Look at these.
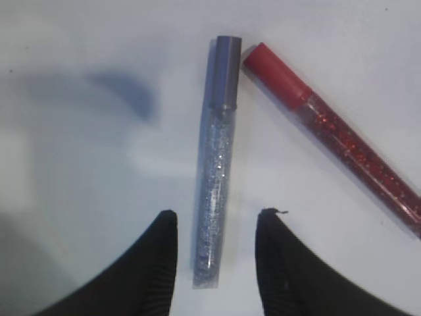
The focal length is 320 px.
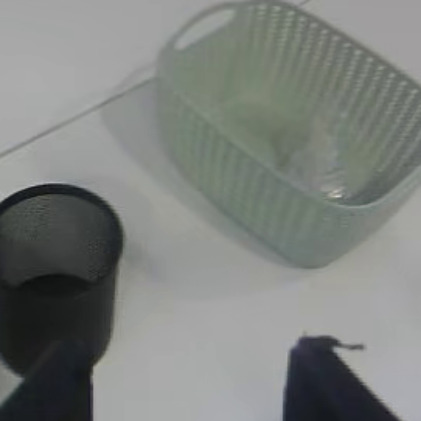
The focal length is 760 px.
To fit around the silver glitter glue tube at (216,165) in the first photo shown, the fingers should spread 1.7 cm.
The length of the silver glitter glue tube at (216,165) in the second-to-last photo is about 13.6 cm.
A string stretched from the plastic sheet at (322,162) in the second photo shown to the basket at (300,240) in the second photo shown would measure 10.1 cm.
